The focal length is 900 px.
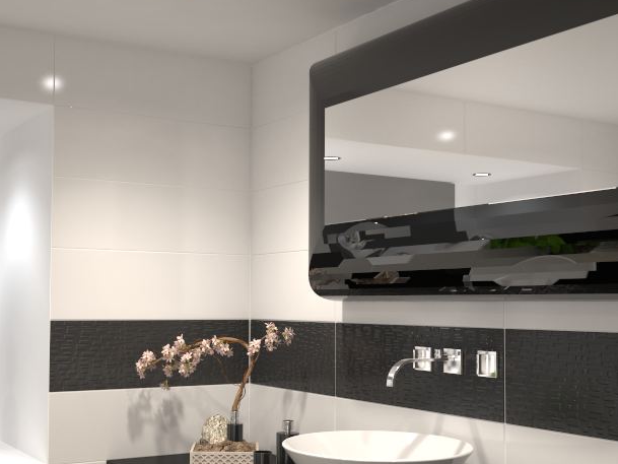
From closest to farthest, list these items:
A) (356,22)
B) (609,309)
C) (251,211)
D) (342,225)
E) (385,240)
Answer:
(609,309) → (385,240) → (342,225) → (356,22) → (251,211)

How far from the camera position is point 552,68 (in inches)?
88.3

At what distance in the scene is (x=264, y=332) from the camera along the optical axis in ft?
12.5

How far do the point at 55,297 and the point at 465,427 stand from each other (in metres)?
1.65

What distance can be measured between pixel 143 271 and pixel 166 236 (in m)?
0.18

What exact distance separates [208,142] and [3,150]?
100 centimetres

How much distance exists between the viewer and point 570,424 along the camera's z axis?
2.46 meters

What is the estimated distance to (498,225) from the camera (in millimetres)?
2373

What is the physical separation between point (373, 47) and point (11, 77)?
1431mm

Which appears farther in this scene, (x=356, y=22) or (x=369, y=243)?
(x=356, y=22)

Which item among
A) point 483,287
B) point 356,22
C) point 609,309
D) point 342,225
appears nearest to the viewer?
point 609,309

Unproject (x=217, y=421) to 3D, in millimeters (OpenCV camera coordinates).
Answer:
(-359, 747, 3501)

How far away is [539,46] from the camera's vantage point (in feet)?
7.48

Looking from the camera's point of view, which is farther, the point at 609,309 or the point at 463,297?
the point at 463,297

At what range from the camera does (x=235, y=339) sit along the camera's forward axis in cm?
350

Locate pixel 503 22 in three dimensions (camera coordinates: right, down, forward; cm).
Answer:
(51, -54, 240)

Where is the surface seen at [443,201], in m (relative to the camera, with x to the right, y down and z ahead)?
(0.38, -0.08, 2.54)

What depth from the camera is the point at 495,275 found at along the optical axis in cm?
245

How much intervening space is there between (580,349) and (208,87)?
2.07 m

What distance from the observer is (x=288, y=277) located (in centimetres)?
368

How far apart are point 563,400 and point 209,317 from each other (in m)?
1.74

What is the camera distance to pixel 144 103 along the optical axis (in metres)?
3.71

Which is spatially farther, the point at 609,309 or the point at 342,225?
the point at 342,225
